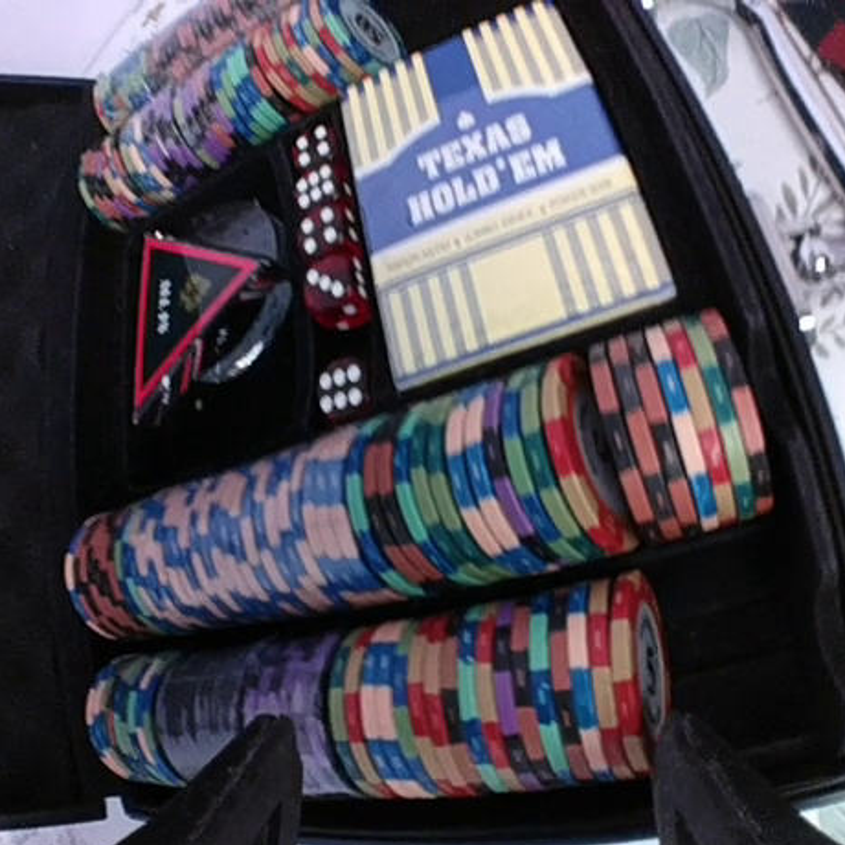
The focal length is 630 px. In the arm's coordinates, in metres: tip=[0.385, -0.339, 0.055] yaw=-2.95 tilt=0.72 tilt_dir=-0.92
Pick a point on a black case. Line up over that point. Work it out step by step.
Black case: pixel (13, 313)
Going straight down, the gripper lands at: (493, 738)
Gap right in the picture ≈ -0.185 m
Gap up in the picture ≈ 0.113 m
Picture right, in the arm's axes = (cos(yaw), sin(yaw)) = (cos(-2.95), sin(-2.95)) = (-0.982, -0.190)
Picture up, in the arm's axes = (-sin(yaw), cos(yaw)) = (0.190, -0.982)
Move = gap right × picture right + gap up × picture up = -0.185 × (-0.982, -0.190) + 0.113 × (0.190, -0.982) = (0.203, -0.076) m
Goal = tip + move = (0.385, -0.339) + (0.203, -0.076) = (0.588, -0.415) m
Length of the move = √(0.203² + (-0.076)²) = 0.217 m
Already lined up (within 0.02 m)? 0.217 ≥ 0.02, so no
